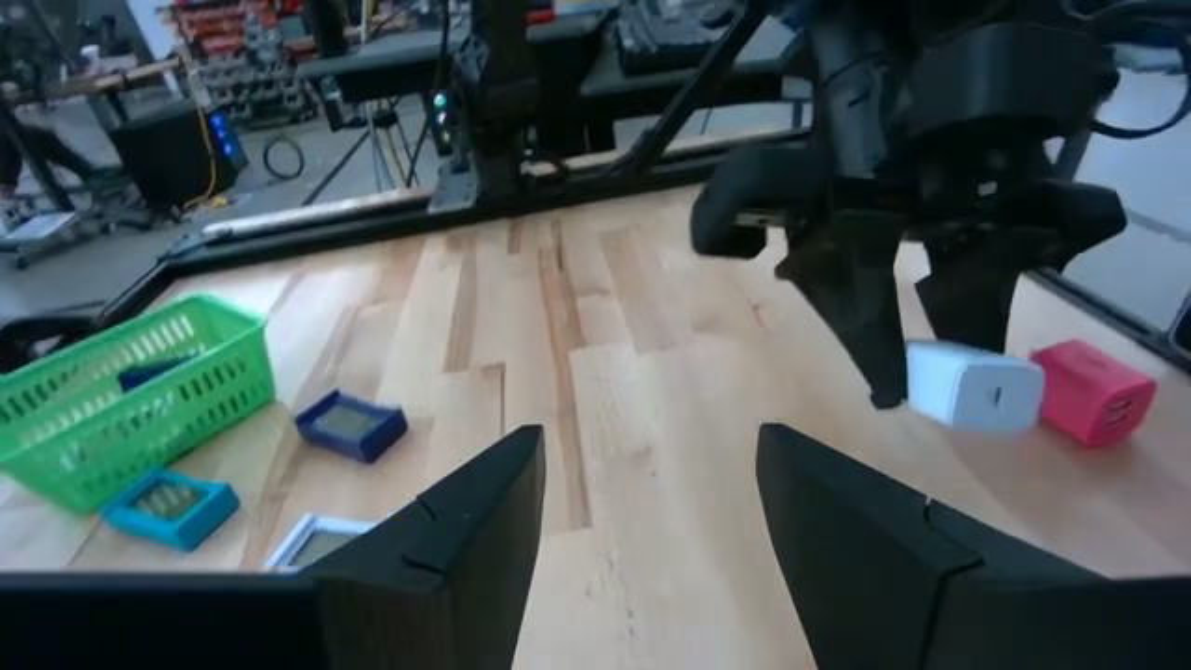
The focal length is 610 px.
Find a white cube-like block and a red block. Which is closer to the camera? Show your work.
White cube-like block: pixel (977, 388), depth ≈ 22.2 cm
Red block: pixel (1098, 399), depth ≈ 26.3 cm
Compare the depths: 22.2 < 26.3
Closer: white cube-like block
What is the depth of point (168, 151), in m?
3.612
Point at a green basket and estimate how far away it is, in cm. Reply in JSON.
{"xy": [88, 434], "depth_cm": 32.5}
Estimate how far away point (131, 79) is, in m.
3.903
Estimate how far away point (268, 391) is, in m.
0.403
